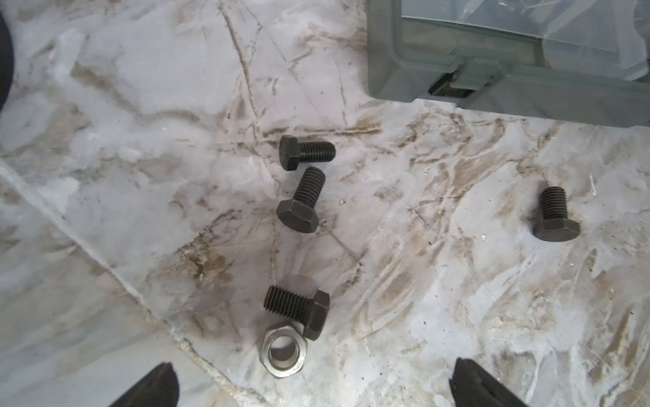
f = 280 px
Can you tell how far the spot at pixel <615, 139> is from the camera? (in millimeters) 242 mm from the camera.
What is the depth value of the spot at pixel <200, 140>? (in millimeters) Looks like 164 mm.
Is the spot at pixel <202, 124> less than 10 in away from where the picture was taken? Yes
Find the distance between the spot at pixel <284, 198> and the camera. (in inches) Close to 6.7 in.
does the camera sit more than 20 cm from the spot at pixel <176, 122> No
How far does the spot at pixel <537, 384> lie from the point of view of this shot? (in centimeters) 19.1 cm.
